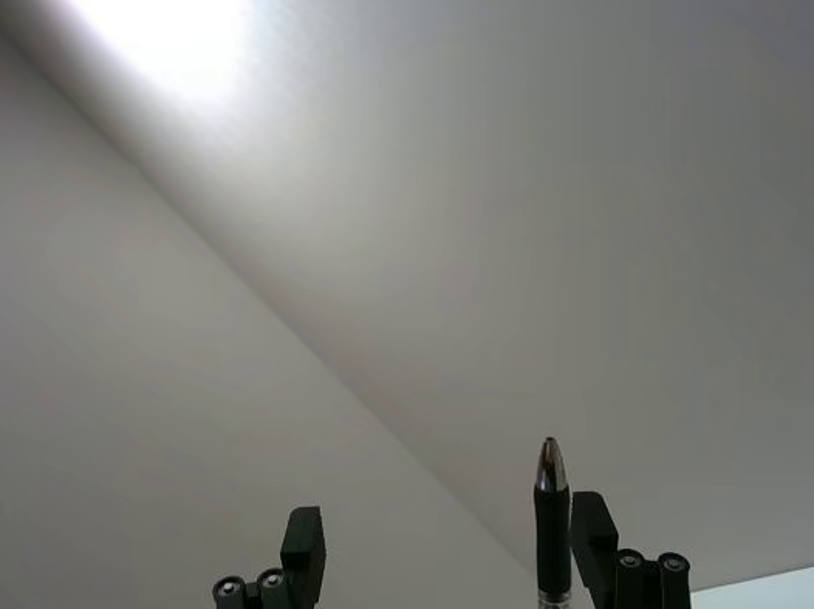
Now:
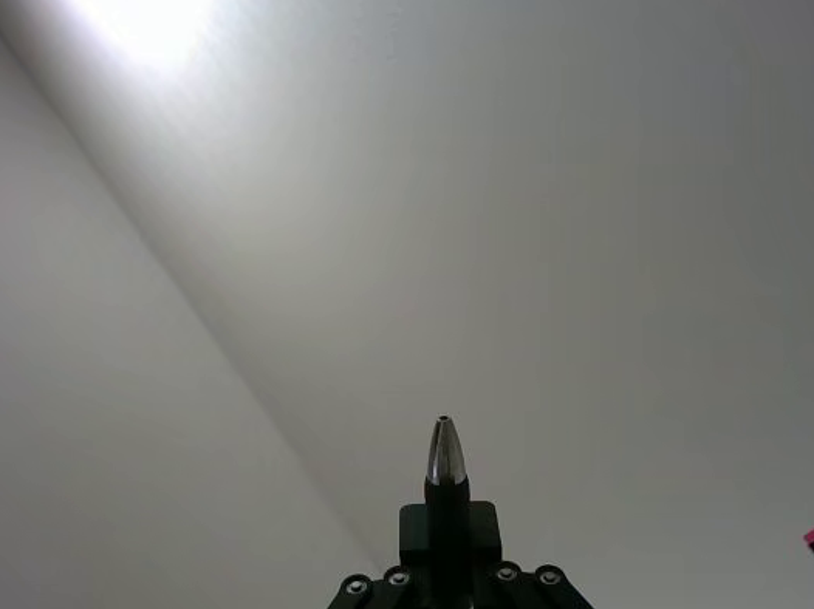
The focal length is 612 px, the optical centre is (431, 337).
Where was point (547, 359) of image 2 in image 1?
[609, 308]
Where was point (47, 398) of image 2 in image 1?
[161, 411]
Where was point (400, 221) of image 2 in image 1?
[449, 200]
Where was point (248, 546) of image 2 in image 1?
[357, 522]
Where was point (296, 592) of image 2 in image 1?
[407, 559]
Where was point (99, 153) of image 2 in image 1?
[167, 183]
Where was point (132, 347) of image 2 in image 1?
[225, 355]
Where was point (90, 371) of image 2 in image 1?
[193, 383]
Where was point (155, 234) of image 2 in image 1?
[228, 249]
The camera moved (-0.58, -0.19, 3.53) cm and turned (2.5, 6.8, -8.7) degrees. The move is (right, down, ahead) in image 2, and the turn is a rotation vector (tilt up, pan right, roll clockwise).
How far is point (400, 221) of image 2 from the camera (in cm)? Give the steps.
Match in image 1: (449, 200)
Lens distortion: small
Corrected for the turn = (449, 200) rotated by (-2.5, -6.8, 8.7) degrees = (395, 226)
Shift in x = 395 - 400 = -5 px, too small to triangulate
Depth by eye ≈ 59.4 cm
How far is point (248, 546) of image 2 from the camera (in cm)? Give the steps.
Match in image 1: (357, 522)
Lens distortion: small
Corrected for the turn = (357, 522) rotated by (-2.5, -6.8, 8.7) degrees = (250, 537)
Shift in y = 537 - 546 = -9 px, too small to triangulate
Depth by eye ≈ 84.6 cm
